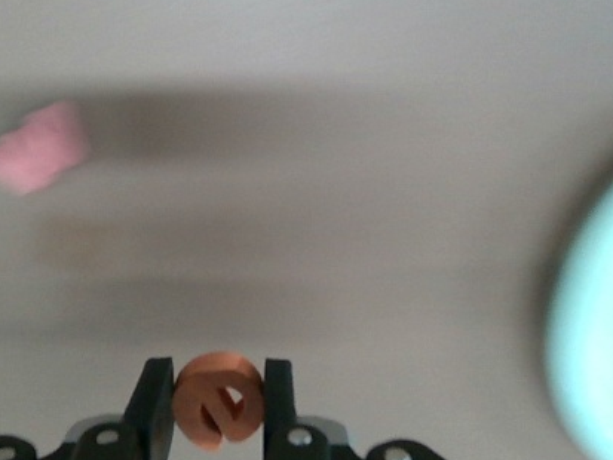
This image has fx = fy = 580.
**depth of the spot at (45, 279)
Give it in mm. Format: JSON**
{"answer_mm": 240}

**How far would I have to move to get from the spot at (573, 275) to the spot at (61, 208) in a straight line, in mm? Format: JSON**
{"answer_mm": 213}

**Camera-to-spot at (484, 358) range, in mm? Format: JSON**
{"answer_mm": 281}

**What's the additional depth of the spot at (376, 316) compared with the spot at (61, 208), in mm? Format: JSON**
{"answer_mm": 36}

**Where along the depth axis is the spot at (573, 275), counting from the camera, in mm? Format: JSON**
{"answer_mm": 247}

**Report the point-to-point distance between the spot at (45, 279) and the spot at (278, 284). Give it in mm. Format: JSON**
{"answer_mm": 101}

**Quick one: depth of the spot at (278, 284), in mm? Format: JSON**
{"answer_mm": 255}

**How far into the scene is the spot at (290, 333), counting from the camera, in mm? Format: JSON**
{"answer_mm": 264}

